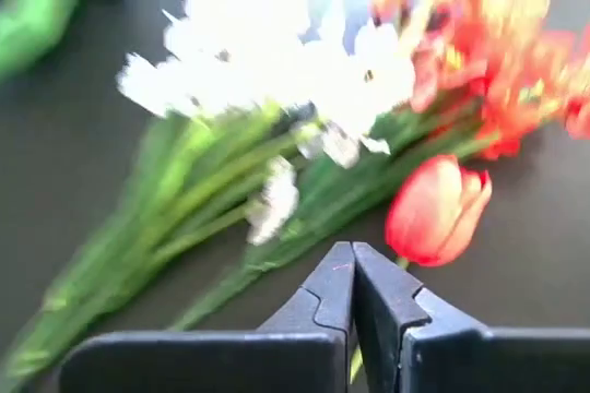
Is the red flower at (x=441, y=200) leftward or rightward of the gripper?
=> right
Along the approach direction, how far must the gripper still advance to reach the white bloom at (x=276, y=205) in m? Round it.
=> 0.04
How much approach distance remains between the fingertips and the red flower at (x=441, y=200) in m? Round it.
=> 0.03
